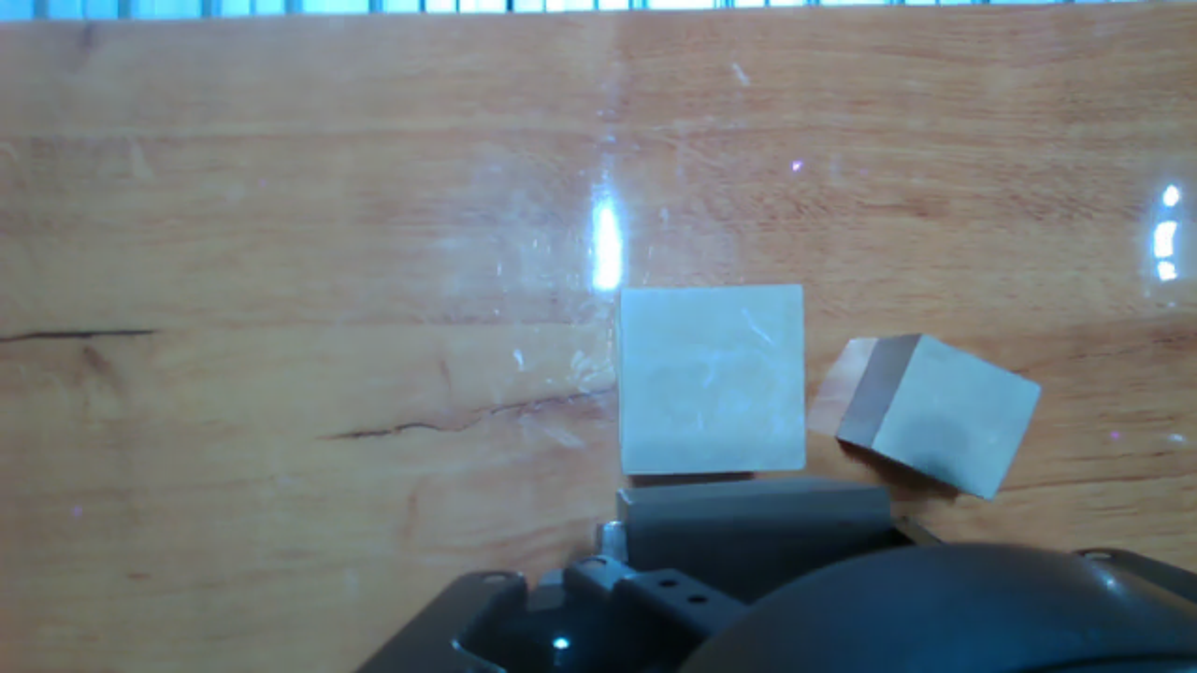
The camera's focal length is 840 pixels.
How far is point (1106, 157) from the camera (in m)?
0.443
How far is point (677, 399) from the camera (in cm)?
26.4
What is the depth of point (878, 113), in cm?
44.4
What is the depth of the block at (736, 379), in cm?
26.2
